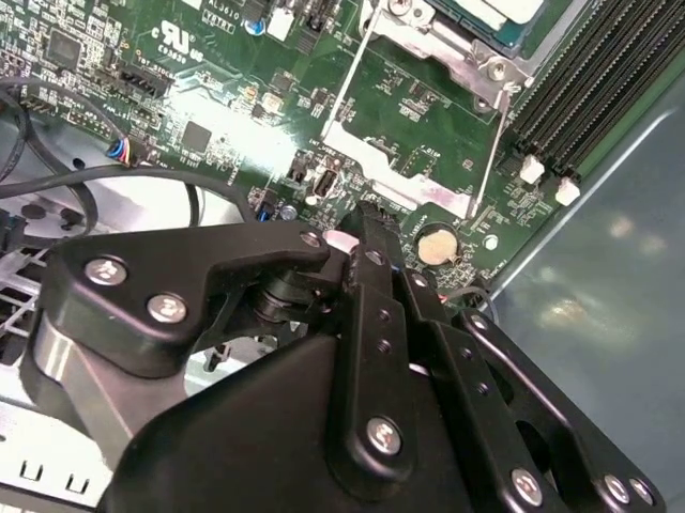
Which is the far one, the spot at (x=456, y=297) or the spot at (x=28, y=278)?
the spot at (x=456, y=297)
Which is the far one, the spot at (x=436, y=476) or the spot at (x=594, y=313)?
the spot at (x=594, y=313)
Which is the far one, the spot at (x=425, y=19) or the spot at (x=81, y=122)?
the spot at (x=81, y=122)
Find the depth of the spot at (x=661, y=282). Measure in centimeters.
20.9 cm
